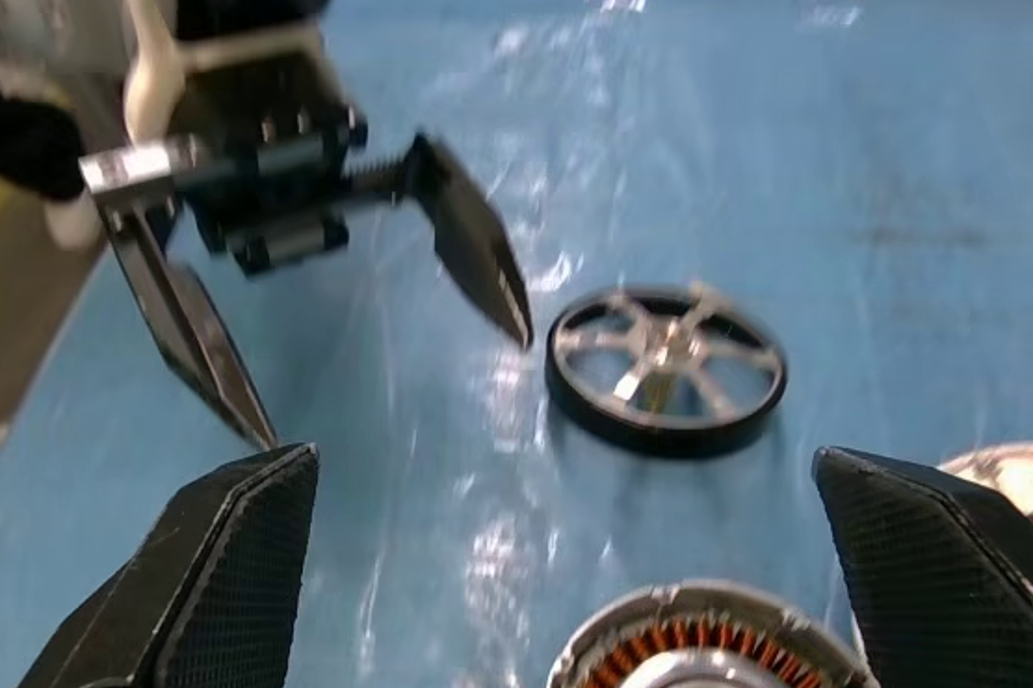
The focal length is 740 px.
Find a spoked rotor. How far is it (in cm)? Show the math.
Position in the image: (662, 370)
Endpoints: (547, 377), (786, 366)
Size in pixels = sqrt((786 - 547)**2 + (377 - 366)**2) = 239 px
True size ~ 8.7 cm
Depth = focal length * true size / size in pixels = 740 * 8.7 / 239 = 26.9 cm
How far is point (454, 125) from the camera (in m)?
0.380
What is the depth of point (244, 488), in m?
0.080
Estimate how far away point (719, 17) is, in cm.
42.1
